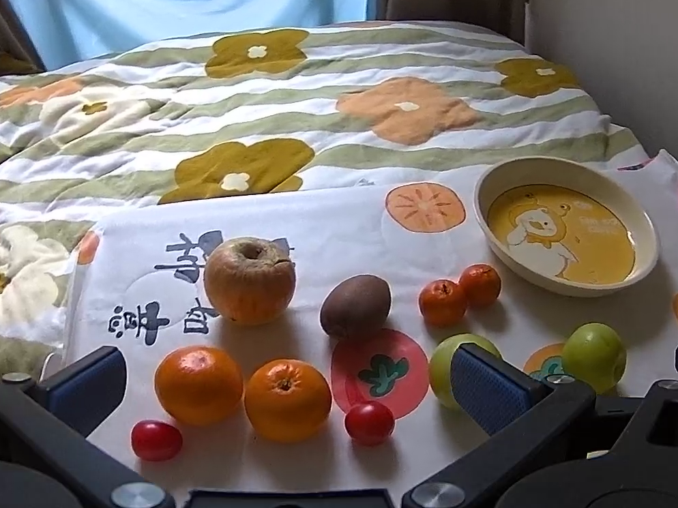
> For the part of the yellow bowl at (533, 170) to be kept by the crop, which half of the frame should be trimmed off, left or right?
Left
> Which way, right or left, is the wrong direction to pan the camera to centre the yellow bowl at (533, 170)?
Left
